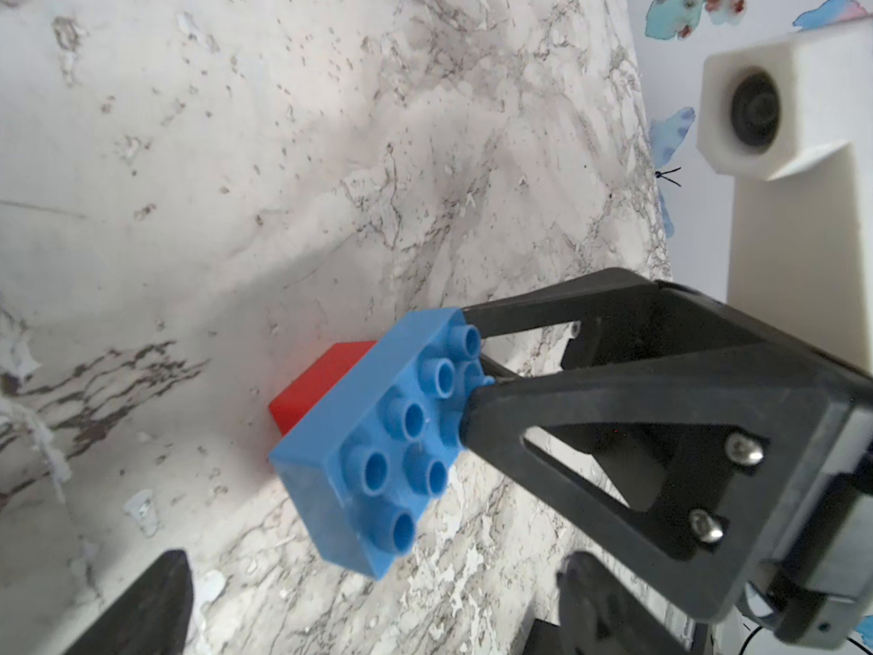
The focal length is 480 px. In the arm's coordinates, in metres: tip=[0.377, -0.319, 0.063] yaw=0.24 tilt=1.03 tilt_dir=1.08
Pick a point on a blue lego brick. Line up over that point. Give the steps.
Blue lego brick: pixel (380, 440)
Going straight down, the gripper lands at: (331, 557)
Error right in the picture ≈ 0.006 m
Error up in the picture ≈ 0.023 m
Picture right, in the arm's axes = (cos(yaw), sin(yaw)) = (cos(0.24), sin(0.24)) = (0.971, 0.238)
Picture up, in the arm's axes = (-sin(yaw), cos(yaw)) = (-0.238, 0.971)
Move = error right × picture right + error up × picture up = 0.006 × (0.971, 0.238) + 0.023 × (-0.238, 0.971) = (0.000, 0.024) m
New position = tip + move = (0.377, -0.319) + (0.000, 0.024) = (0.377, -0.295) m
Distance to move = √(0.000² + 0.024²) = 0.024 m
Lined up before moving (within 0.02 m)? 0.024 ≥ 0.02, so no
